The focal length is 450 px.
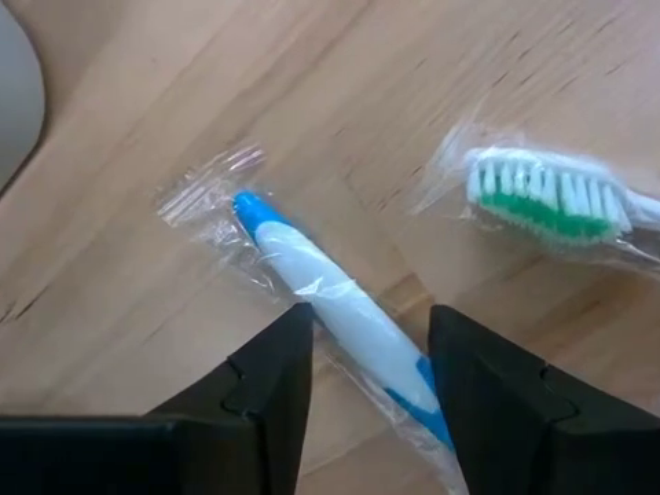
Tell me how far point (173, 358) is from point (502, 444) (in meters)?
0.101

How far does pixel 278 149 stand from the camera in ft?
0.373

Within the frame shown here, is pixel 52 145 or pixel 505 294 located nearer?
pixel 505 294

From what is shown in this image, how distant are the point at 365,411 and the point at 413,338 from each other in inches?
1.03

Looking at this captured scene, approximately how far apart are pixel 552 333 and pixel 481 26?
0.072 metres

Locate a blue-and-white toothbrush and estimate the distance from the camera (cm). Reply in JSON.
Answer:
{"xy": [325, 297], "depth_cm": 10.7}

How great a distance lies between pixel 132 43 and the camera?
0.118 m

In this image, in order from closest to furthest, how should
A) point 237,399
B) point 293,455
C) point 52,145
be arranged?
point 237,399 < point 293,455 < point 52,145

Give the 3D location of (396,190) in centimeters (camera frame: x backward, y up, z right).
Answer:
(-10.9, 1.4, 1.6)

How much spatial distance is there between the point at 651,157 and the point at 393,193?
0.180 feet

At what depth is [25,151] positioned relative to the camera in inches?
5.25

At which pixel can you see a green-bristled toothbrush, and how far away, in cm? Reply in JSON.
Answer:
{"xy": [560, 204], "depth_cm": 8.7}

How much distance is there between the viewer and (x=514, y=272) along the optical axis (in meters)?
0.106

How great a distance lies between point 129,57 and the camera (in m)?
0.119

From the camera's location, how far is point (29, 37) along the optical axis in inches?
4.93

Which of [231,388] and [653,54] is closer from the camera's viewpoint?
[231,388]

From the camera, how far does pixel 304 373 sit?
0.093 m

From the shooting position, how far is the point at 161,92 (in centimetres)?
11.9

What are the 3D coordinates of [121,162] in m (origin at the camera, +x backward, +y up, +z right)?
(-0.126, 0.024, -0.059)
